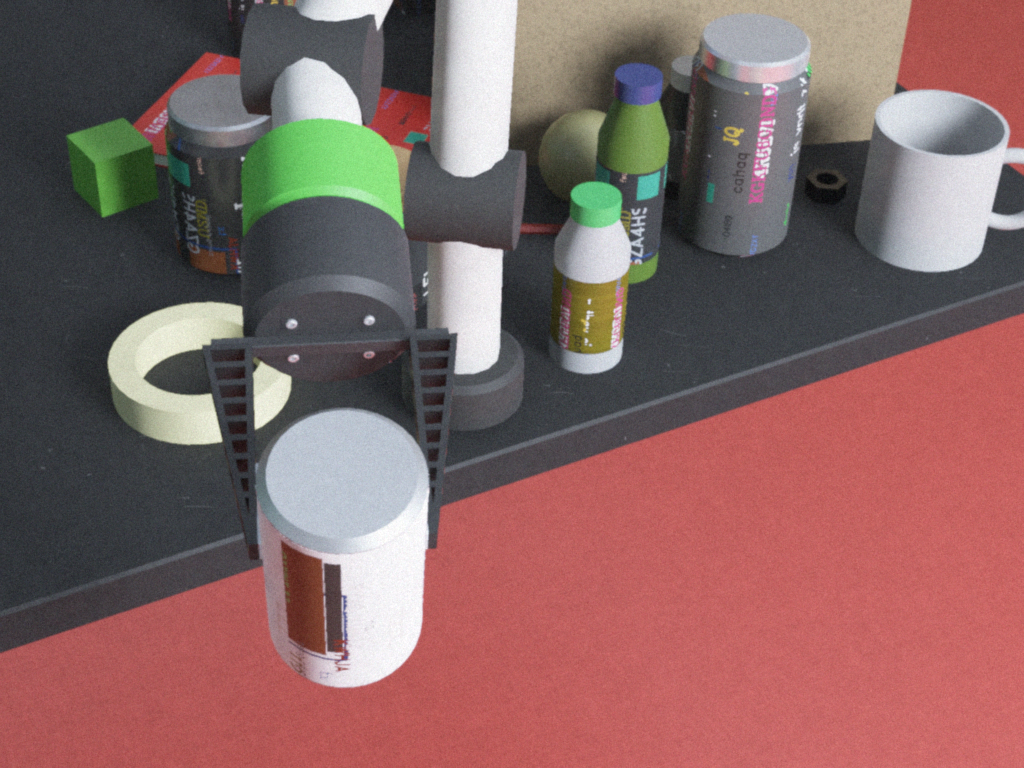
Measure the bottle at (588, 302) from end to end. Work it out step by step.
Physical size ≈ 12.2 cm
Opposite edges: (584, 372), (597, 182)
Size in pixels = √((597 - 584)² + (372 - 182)²) = 190 px
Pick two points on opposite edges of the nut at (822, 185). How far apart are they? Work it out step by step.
Physical size ≈ 2.9 cm
Opposite edges: (805, 184), (846, 188)
Size in pixels = √((846 - 805)² + (188 - 184)²) = 41 px
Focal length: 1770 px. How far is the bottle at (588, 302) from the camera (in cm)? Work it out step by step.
Distance from the camera = focal length × physical size / size in pixels = 1770 × 12.2 / 190 = 113.7 cm
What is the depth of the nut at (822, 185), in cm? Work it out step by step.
Distance from the camera = focal length × physical size / size in pixels = 1770 × 2.9 / 41 = 125.2 cm
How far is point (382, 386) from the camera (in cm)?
108.6
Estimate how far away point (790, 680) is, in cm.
186.0
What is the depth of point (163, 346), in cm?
109.5
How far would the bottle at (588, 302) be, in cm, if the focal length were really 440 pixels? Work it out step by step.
Distance from the camera = focal length × physical size / size in pixels = 440 × 12.2 / 190 = 28.3 cm
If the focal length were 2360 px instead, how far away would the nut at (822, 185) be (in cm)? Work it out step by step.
Distance from the camera = focal length × physical size / size in pixels = 2360 × 2.9 / 41 = 166.9 cm
